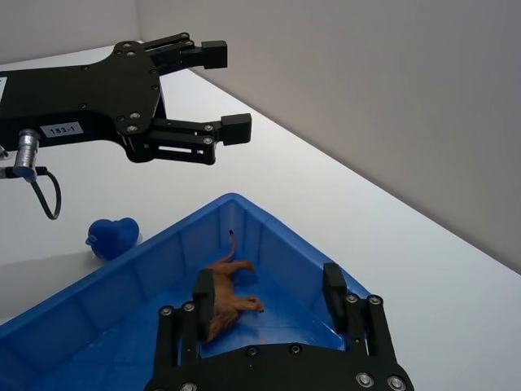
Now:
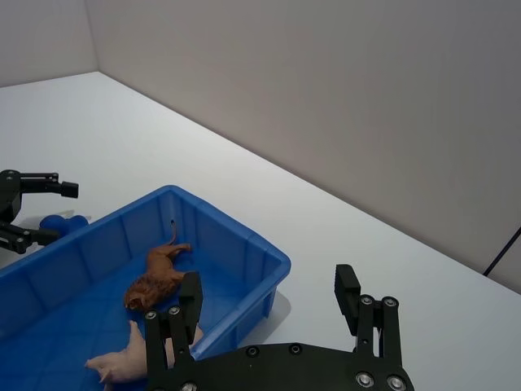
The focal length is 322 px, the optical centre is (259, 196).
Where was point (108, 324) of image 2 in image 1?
hidden
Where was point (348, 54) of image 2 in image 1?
[456, 42]
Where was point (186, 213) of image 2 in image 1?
[250, 226]
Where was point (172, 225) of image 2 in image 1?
[230, 236]
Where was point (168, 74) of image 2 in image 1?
hidden
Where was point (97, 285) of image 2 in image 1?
[150, 303]
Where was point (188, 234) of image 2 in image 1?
[248, 247]
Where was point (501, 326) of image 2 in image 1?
out of view
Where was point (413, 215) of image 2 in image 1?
[509, 240]
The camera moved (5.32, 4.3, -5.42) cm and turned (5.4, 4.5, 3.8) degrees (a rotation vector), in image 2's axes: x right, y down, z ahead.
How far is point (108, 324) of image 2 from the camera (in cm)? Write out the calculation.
Same point in image 1: hidden, so can't triangulate
Depth ≈ 30.7 cm
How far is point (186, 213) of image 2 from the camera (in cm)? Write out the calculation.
Same point in image 1: (250, 226)
Lens distortion: small
Without the rotation = (250, 226) rotated by (-5.4, -4.5, -3.8) degrees = (227, 259)
Shift in y = 259 - 213 = 46 px
Pixels from centre = 259 - 196 = 63 px
Depth = (focal length · move down - pixels from centre · move ahead) / shift = (322 · 4.3 - 63 · (-5.42)) / 46 = (1384.6 - (-341.46)) / 46 = 1726.06 / 46 = 37.5 cm
